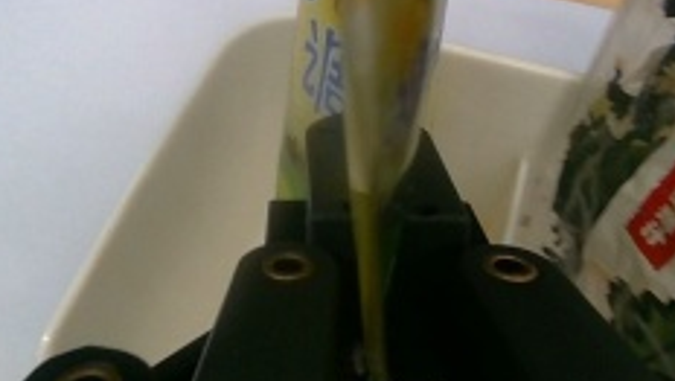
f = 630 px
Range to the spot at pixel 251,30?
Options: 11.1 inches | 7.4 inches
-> 7.4 inches
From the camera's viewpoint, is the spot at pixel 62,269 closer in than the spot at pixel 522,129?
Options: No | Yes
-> No
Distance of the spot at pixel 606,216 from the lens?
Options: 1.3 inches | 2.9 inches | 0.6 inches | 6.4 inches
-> 6.4 inches
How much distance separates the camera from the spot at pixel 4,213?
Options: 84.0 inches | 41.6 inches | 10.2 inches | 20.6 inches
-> 10.2 inches
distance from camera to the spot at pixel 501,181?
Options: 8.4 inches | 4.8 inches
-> 8.4 inches
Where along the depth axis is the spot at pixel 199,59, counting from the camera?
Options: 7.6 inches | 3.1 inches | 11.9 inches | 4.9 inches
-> 11.9 inches
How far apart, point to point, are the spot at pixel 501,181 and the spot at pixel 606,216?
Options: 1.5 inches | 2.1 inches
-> 2.1 inches
